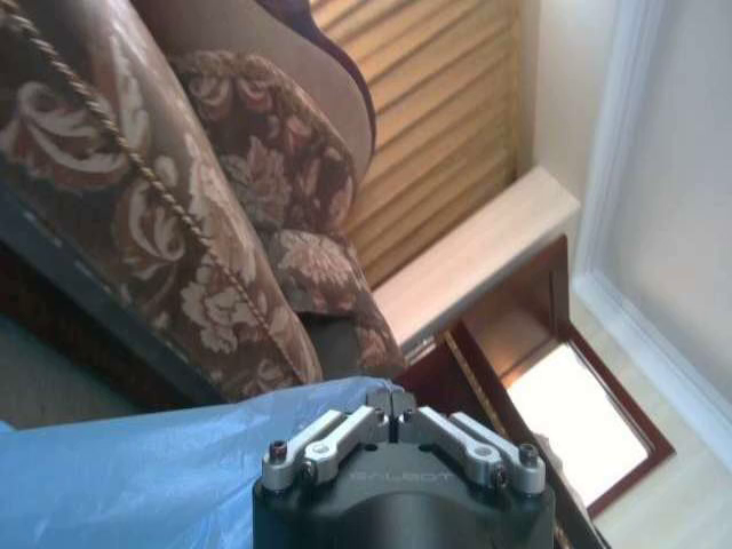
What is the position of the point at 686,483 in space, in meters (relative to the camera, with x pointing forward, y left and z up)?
(2.433, -2.078, -1.017)

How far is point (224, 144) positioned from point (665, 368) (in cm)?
322.1

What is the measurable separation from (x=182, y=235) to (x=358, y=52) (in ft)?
6.523

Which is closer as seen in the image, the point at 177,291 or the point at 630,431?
the point at 177,291

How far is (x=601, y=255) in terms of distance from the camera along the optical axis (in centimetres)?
315.6

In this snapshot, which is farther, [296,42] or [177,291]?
[296,42]

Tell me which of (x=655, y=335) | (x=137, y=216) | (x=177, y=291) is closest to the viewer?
(x=137, y=216)

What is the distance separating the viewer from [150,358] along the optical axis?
2.866 ft

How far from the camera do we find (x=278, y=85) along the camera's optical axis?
1.321m

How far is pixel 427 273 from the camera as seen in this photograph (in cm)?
303.2

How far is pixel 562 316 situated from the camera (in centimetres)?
302.0

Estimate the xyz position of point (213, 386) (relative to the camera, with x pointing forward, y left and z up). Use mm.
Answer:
(881, 375, -193)

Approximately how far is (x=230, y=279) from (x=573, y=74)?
8.430 ft

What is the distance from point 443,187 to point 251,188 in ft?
7.608

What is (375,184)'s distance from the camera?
3.064 metres

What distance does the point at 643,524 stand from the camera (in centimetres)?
240.5

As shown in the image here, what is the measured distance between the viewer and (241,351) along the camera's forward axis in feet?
2.910
